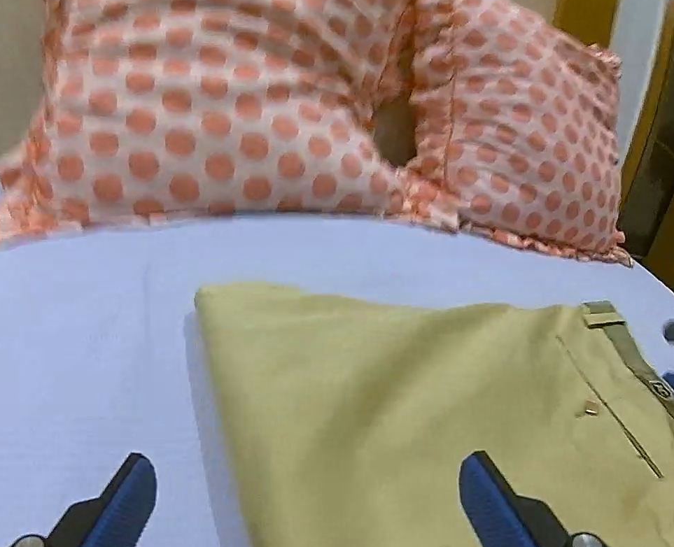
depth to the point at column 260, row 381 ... 18.4 centimetres
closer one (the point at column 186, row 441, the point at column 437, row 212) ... the point at column 186, row 441
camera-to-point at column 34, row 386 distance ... 18.2 centimetres
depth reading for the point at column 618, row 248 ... 69.7 centimetres
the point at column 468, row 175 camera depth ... 53.0 centimetres
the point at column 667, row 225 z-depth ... 146.6 centimetres
